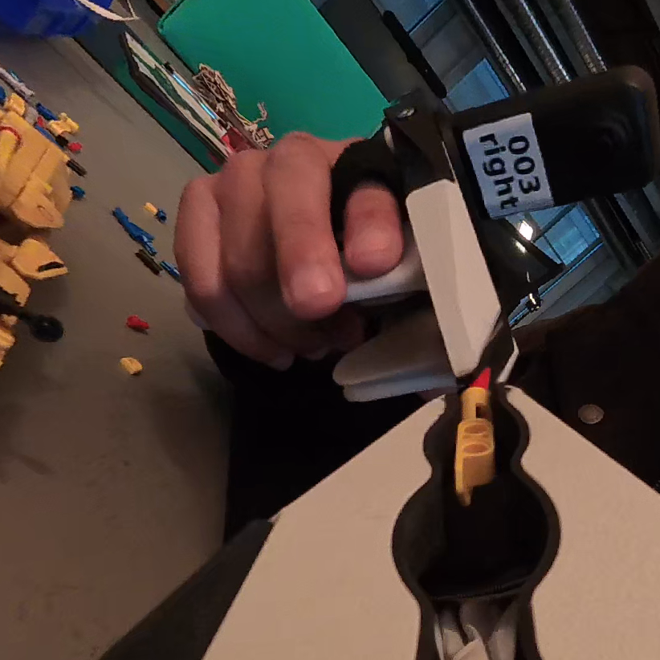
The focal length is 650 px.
In this image, which is closer: point (x=330, y=537) or point (x=652, y=474)?
point (x=330, y=537)
State how much farther from the camera point (x=93, y=307) is than point (x=543, y=616). Use m. Roughly is fine.
0.28
Find the depth of point (x=330, y=85). Use m. Roughly is fine.
1.47
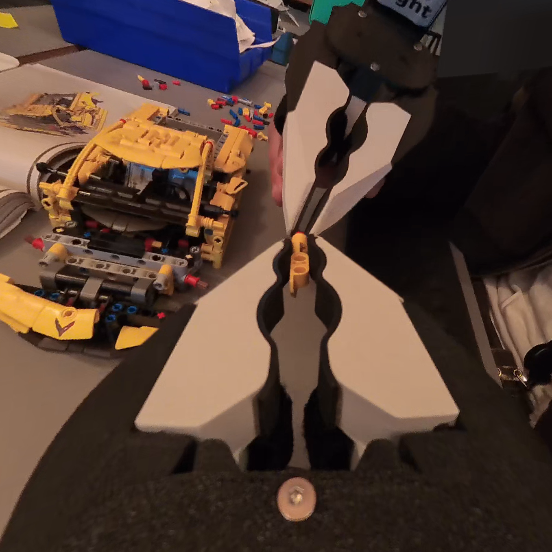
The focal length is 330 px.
In this image, which is closer: the small yellow connector at (x=298, y=263) or the blue bin at (x=151, y=20)?
small yellow connector
State how much farther from the camera point (x=189, y=24) is than point (x=293, y=402). Use m. Roughly is fine.
0.27
Find the depth of point (x=29, y=200). Use m. Roughly is fine.
0.25
